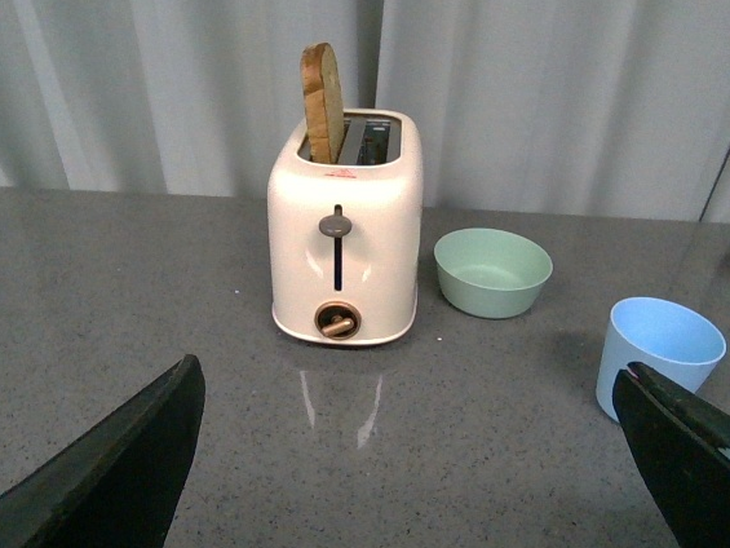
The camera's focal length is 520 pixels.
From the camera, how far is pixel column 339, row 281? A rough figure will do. 41 cm
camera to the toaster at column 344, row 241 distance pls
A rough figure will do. 39 cm
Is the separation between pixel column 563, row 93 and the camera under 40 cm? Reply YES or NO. NO
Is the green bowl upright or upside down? The green bowl is upright.
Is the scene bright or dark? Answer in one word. Bright
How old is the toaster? I can't tell the toaster's age from this photo.
